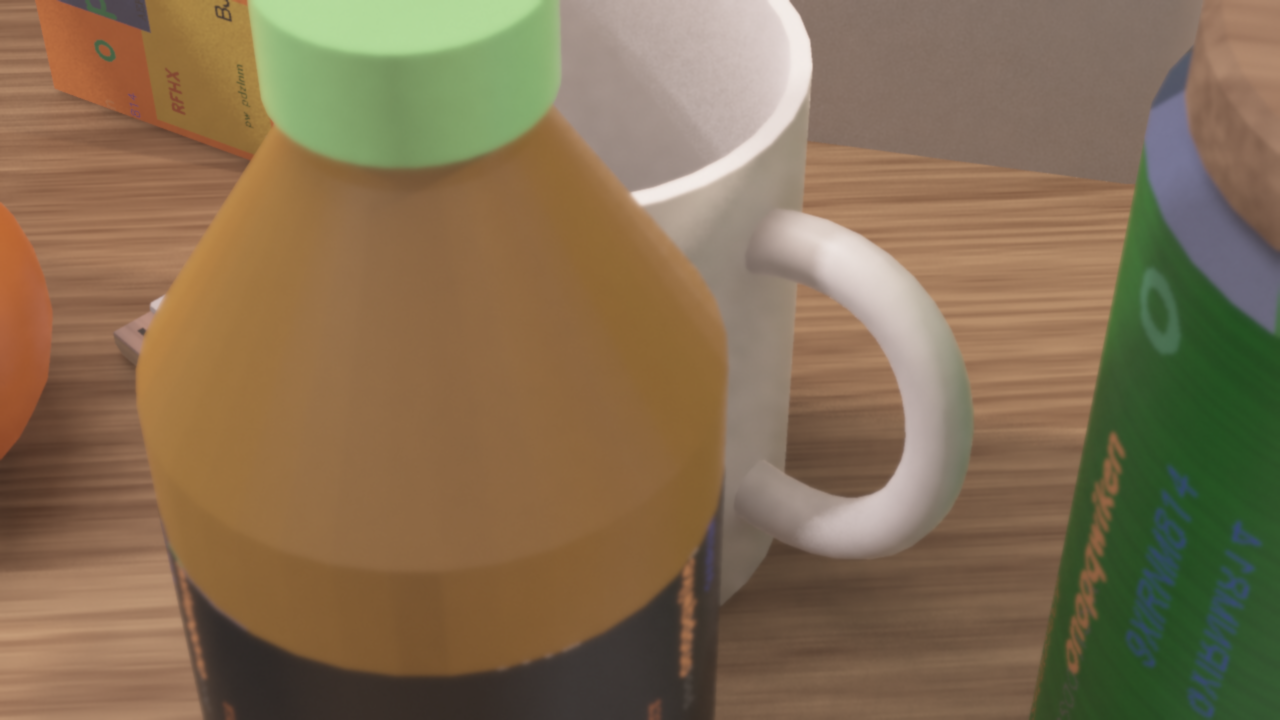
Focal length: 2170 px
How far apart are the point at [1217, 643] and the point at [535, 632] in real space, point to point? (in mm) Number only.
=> 92
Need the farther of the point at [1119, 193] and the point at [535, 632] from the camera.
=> point at [1119, 193]
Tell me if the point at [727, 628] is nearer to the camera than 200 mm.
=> No
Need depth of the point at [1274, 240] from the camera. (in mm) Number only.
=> 238
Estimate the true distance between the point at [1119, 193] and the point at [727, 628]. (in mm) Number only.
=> 145
